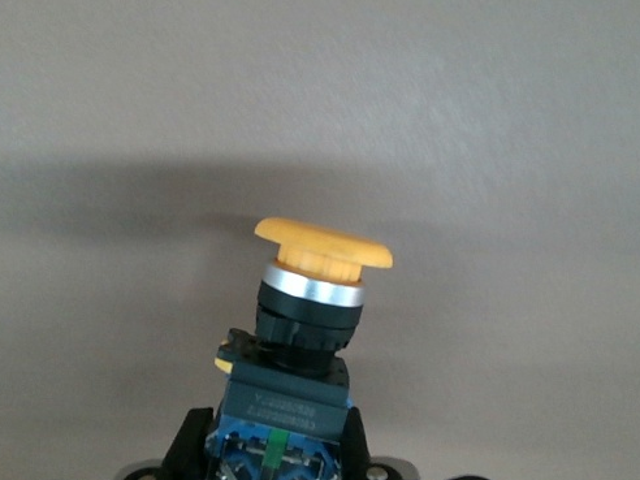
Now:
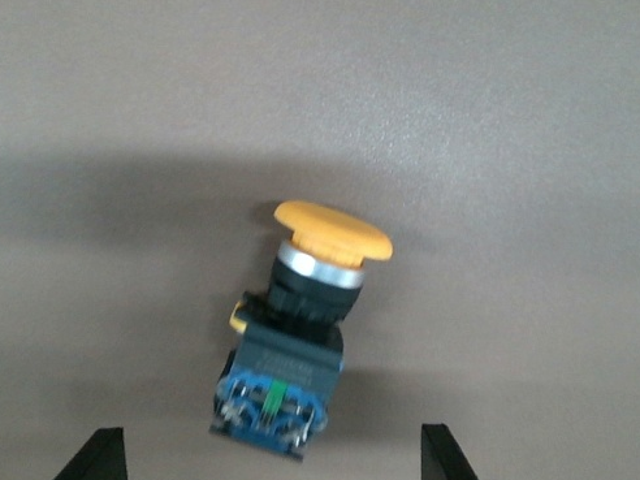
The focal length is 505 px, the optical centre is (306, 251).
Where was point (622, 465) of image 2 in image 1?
[593, 364]
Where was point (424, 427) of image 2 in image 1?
on the gripper
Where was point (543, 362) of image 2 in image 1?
[511, 264]
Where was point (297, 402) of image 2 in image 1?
moved
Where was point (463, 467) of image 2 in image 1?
on the gripper
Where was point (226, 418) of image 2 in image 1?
moved
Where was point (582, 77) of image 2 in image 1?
out of view
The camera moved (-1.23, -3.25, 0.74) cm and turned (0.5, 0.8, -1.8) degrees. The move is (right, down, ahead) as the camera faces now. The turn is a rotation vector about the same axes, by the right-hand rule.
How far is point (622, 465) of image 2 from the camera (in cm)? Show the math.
Same point in image 1: (593, 364)
Lens distortion: small
Corrected for the turn = (593, 364) rotated by (-0.5, -0.8, 1.8) degrees = (581, 377)
Disparity in y = 377 - 465 = -88 px
Pixels from centre = 377 - 251 = 126 px
Depth = (focal length * move down - pixels from centre * move ahead) / disparity = (505 * (-3.25) - 126 * 0.74) / (-88) = (-1641.25 - 93.24) / (-88) = -1734.49 / (-88) = 19.7 cm
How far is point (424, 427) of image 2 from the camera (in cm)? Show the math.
Same point in image 1: it moves with the camera, so can't triangulate
Estimated depth ≈ 14.6 cm
